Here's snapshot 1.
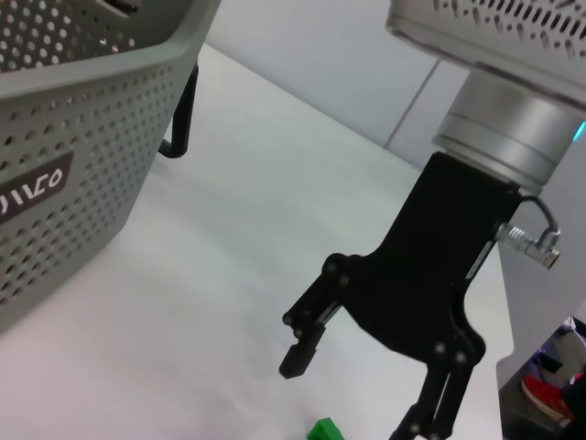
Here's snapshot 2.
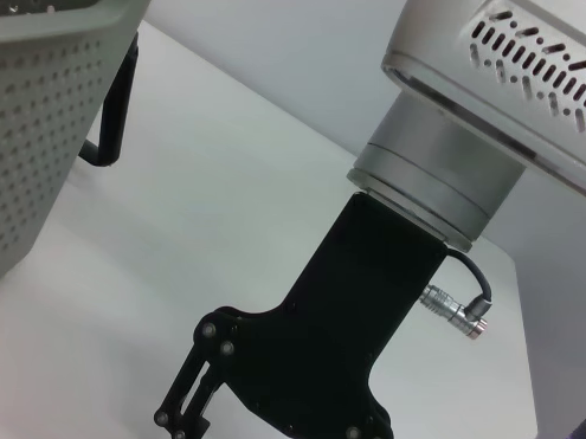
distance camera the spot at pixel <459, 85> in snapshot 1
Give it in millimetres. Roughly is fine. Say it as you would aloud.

eight hundred nineteen millimetres

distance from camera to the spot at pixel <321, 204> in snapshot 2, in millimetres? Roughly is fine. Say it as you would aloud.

six hundred eighty-six millimetres

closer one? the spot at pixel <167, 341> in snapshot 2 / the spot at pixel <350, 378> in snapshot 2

the spot at pixel <350, 378> in snapshot 2

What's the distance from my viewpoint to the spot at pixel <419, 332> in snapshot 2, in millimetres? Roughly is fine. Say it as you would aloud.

five hundred sixty-five millimetres

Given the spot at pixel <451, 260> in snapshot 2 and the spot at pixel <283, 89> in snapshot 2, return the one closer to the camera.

the spot at pixel <451, 260> in snapshot 2

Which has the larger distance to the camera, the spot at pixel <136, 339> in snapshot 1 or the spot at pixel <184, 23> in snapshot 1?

the spot at pixel <136, 339> in snapshot 1

